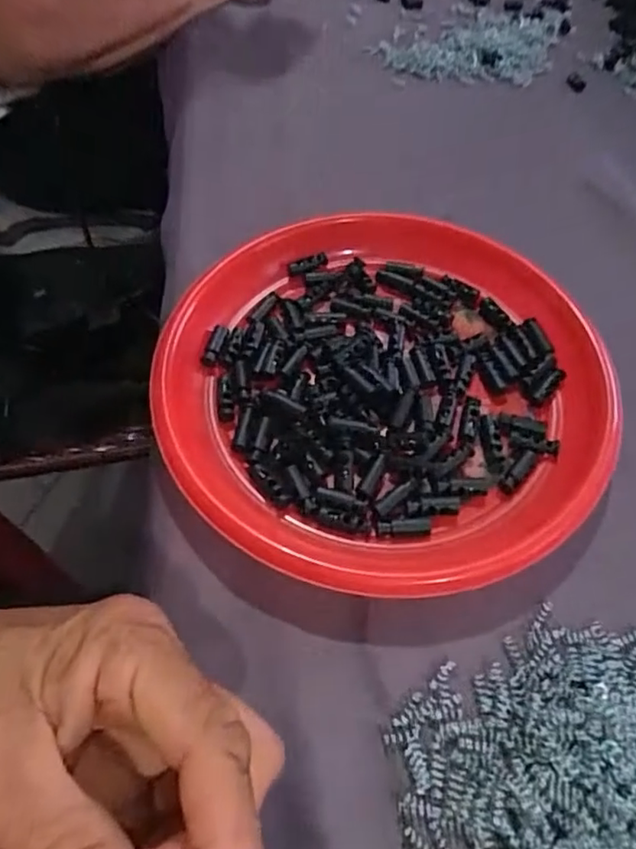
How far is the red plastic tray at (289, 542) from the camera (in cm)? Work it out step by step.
Opposite edges: (149, 404), (620, 404)
Actual size ≈ 24.7 cm
Size in the image = 620 - 149 = 471 px
Focal length ≈ 590 px
Distance = focal length * actual size / size in the image = 590 * 24.7 / 471 = 30.9 cm
